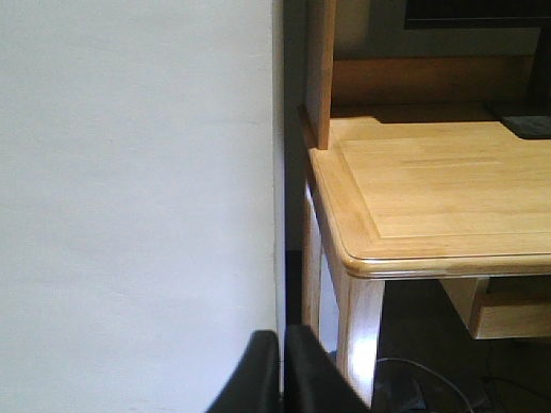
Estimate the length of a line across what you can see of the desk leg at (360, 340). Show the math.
Real size ~ 4.1 cm
Edge pixels: (339, 338), (376, 342)
Size in pixels = sqrt((376 - 339)**2 + (342 - 338)**2) = 37 px
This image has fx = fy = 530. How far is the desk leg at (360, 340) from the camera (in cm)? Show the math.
Depth = focal length * real size / size in pixels = 530 * 4.1 / 37 = 58.7 cm
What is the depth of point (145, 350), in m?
0.924
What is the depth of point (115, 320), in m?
0.889
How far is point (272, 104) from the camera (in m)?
0.725
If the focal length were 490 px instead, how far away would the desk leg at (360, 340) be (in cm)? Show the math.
Depth = focal length * real size / size in pixels = 490 * 4.1 / 37 = 54.3 cm
